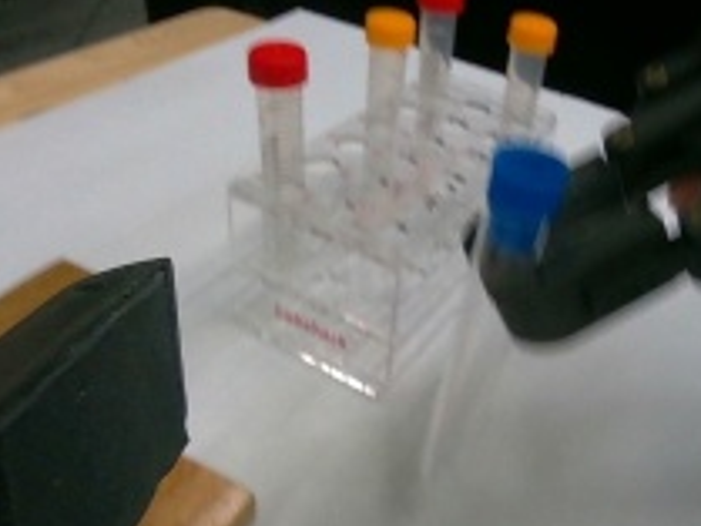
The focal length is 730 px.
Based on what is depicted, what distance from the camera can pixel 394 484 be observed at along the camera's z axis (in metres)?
0.27

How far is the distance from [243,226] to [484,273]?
248mm

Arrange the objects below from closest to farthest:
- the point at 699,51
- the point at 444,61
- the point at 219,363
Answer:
the point at 699,51 < the point at 219,363 < the point at 444,61

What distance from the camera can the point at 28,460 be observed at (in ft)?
0.22

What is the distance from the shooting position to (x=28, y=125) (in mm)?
465

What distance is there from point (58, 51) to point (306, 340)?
1981mm

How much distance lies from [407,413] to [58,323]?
0.23m

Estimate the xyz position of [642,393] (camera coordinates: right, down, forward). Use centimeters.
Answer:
(12.9, 5.8, 30.9)

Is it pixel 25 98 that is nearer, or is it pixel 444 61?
pixel 444 61

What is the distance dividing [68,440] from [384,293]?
24.7 centimetres

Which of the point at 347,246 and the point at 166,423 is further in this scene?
the point at 347,246

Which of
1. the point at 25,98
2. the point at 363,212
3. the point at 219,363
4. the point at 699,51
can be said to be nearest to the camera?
the point at 699,51

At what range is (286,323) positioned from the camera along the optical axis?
0.32m

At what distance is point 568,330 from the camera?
0.529 feet

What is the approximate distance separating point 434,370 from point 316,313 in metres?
0.06

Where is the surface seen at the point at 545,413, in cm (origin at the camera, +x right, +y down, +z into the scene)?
(8.2, 6.3, 29.8)

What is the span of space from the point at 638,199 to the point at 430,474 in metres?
0.14

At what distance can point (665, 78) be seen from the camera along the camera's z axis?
0.18 meters

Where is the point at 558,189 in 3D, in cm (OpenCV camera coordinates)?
(4.3, -1.5, 14.6)

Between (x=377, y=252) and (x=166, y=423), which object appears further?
(x=377, y=252)

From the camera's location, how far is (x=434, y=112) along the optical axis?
1.184 feet

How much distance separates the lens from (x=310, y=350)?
1.042ft

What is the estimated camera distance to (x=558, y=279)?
153 mm
